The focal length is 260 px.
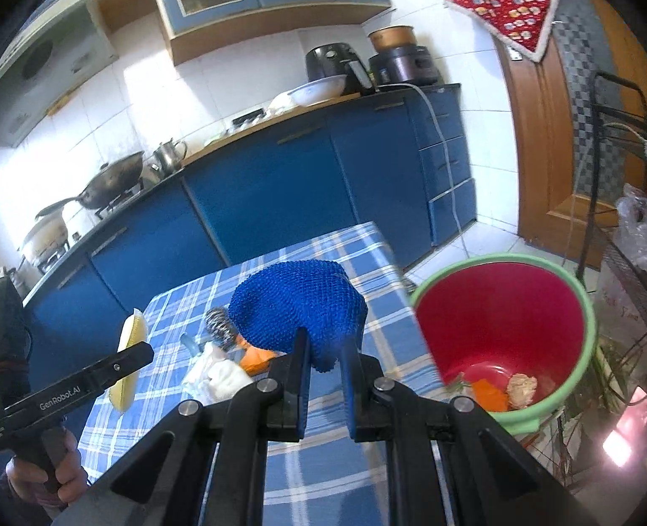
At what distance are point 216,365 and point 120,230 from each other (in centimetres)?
58.4

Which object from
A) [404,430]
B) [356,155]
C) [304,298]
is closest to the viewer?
[404,430]

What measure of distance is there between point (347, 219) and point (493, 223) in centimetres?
91.1

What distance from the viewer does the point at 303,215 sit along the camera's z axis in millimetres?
823

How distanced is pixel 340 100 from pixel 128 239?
76.7 cm

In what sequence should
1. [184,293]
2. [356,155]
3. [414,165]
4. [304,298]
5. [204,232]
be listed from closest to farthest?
1. [304,298]
2. [184,293]
3. [204,232]
4. [356,155]
5. [414,165]

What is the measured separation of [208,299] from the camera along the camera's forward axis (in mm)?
457

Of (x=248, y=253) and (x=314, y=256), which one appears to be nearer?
(x=314, y=256)

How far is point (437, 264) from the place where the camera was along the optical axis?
3.757ft

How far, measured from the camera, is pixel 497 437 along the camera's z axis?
46mm

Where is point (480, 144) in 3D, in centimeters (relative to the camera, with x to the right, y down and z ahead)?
(78.2, -59.4, 102.0)

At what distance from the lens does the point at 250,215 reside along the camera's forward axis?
743 mm

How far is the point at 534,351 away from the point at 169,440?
1.591 feet

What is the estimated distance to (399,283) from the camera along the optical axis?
0.32m

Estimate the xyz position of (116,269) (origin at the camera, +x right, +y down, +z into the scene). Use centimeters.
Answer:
(-61.8, 1.5, 58.9)

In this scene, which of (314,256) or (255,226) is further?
(255,226)

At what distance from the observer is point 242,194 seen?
27.94 inches

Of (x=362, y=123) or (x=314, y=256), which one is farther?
(x=362, y=123)

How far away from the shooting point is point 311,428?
19.5 cm

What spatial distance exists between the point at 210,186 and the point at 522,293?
754 millimetres

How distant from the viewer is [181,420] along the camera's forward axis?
2.20 inches

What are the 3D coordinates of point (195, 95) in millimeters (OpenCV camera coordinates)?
(-590, -778, 902)

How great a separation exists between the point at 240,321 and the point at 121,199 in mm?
951
